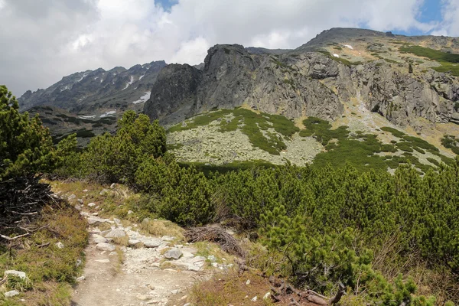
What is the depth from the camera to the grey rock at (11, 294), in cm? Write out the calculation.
Edges: (4, 295), (18, 291)
True size across the line of sight ~ 28.0 cm
Size in pixels = sqrt((18 - 4)**2 + (295 - 291)**2) = 15 px
Focal length ~ 270 px
Distance from the camera = focal length * true size / size in pixels = 270 * 28.0 / 15 = 504.0 cm
